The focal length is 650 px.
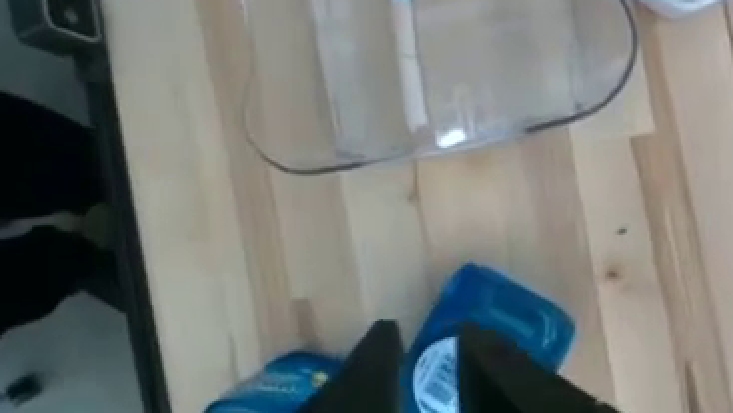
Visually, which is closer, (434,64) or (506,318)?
(506,318)

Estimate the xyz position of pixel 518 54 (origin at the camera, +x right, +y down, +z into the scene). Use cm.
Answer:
(8.5, -8.5, 36.8)

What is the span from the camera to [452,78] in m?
0.377

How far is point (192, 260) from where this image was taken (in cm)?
41.6

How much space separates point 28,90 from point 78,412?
2.309 feet

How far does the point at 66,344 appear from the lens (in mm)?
1397

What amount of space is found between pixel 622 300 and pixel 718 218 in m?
0.066

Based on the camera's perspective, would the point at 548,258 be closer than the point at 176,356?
Yes

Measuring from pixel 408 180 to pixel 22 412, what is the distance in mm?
1386

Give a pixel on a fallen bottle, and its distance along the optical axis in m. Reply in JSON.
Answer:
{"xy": [434, 388], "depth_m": 0.339}

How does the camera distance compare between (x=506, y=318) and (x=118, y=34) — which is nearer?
(x=506, y=318)

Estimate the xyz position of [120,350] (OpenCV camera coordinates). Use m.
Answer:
(-0.519, 0.305, 1.367)

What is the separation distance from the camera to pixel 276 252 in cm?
40.2

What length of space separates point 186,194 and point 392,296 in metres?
0.147

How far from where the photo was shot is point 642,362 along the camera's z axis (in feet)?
1.144

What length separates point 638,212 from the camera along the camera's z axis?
351 millimetres

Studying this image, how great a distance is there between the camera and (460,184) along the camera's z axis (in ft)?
1.230

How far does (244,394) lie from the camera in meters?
0.320
